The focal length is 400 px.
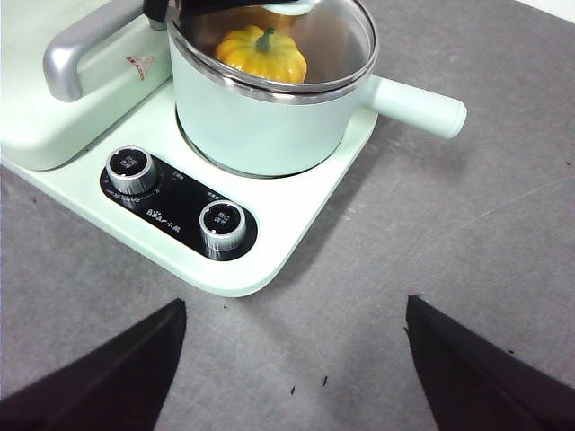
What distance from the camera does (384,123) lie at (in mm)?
466

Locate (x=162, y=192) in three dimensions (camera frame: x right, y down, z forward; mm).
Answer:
(-104, -17, 319)

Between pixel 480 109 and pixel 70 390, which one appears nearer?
pixel 70 390

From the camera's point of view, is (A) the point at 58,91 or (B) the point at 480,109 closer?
(A) the point at 58,91

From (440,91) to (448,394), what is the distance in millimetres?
477

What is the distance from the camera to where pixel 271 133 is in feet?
0.947

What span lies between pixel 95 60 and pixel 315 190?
0.205 meters

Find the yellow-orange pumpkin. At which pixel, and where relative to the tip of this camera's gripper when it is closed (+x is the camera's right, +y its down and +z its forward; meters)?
[260,53], offset (-0.029, -0.164, 0.215)

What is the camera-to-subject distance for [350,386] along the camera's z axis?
0.316 meters

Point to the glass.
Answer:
(346, 40)

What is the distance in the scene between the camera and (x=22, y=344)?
303mm

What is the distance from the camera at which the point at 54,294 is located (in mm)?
325

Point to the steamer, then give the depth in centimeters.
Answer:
(269, 117), 27.5 centimeters

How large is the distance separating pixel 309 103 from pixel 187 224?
128mm

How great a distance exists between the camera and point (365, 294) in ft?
1.170

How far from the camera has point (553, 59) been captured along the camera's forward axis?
1.849 ft

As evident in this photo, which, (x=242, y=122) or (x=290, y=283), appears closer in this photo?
(x=242, y=122)

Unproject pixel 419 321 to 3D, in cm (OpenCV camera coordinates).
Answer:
(3.3, 2.9, 10.8)

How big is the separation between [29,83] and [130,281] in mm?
174

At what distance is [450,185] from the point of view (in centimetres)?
43.0
